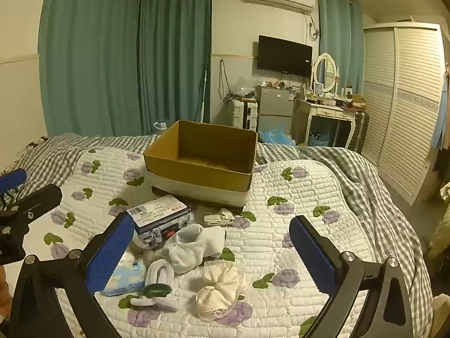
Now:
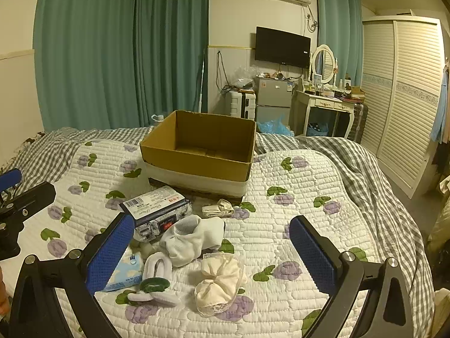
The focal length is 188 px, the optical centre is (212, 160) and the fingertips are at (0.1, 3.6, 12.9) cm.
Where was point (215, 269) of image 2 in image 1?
[215, 276]
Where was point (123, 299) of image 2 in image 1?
[126, 304]
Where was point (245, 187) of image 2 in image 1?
[246, 197]
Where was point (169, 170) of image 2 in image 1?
[172, 179]
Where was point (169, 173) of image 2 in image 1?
[171, 182]
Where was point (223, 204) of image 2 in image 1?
[224, 214]
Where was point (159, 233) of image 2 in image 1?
[161, 241]
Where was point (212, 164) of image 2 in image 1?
[214, 175]
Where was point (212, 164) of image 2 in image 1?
[213, 175]
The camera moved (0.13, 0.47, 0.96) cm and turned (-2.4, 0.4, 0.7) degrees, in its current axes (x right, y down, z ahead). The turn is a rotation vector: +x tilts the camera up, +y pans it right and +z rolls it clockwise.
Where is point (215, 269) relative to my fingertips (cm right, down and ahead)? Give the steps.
In image 1: (215, 276)
Lens distortion: too large to triangulate
Depth ≈ 21.7 cm
Right of the camera ≈ 0.4 cm
Down from the camera ≈ 14.2 cm
From the fingertips = (right, down, depth) - fingertips = (0.4, 14.2, 21.7) - (0.1, 3.6, 12.9) = (0.3, 10.6, 8.8) cm
Between the fingers? no
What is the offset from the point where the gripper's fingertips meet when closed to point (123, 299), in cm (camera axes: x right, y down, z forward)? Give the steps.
In image 1: (126, 304)
Lens distortion: too large to triangulate
Depth ≈ 18.4 cm
Right of the camera ≈ -12.2 cm
Down from the camera ≈ 19.1 cm
From the fingertips = (right, down, depth) - fingertips = (-12.2, 19.1, 18.4) - (0.1, 3.6, 12.9) = (-12.3, 15.5, 5.5) cm
Between the fingers? no
